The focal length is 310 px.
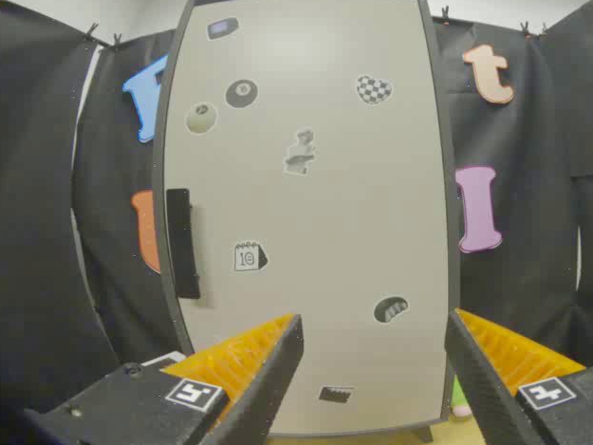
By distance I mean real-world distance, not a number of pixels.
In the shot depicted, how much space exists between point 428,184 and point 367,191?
0.081m

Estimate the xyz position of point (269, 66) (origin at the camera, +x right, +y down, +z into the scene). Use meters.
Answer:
(-0.048, -0.242, 0.372)

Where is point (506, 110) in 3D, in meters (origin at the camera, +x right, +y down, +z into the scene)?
(0.745, -0.465, 0.845)

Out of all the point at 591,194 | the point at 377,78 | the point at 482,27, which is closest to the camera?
the point at 377,78

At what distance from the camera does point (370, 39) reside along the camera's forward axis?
0.355 metres

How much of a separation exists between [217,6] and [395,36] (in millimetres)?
305

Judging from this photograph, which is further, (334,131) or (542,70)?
(542,70)

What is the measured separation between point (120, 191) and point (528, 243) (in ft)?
4.980

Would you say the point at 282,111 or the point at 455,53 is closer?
the point at 282,111

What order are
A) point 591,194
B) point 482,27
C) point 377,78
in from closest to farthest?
1. point 377,78
2. point 591,194
3. point 482,27

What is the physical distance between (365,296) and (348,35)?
420 mm

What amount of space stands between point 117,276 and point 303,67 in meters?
1.088

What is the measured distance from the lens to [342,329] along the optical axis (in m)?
0.384

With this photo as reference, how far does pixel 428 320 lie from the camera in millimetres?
372

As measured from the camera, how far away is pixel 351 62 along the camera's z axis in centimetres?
36.1

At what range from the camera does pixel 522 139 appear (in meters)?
0.833

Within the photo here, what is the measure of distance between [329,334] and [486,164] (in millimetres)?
879

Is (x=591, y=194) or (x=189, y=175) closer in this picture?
(x=189, y=175)

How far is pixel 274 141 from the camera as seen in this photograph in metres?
0.378

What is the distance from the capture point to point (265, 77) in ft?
1.225

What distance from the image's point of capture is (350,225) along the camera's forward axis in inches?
14.76

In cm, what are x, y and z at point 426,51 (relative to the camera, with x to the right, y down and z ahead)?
(17.7, -28.7, 34.9)

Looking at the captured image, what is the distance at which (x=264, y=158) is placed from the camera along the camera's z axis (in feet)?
1.247
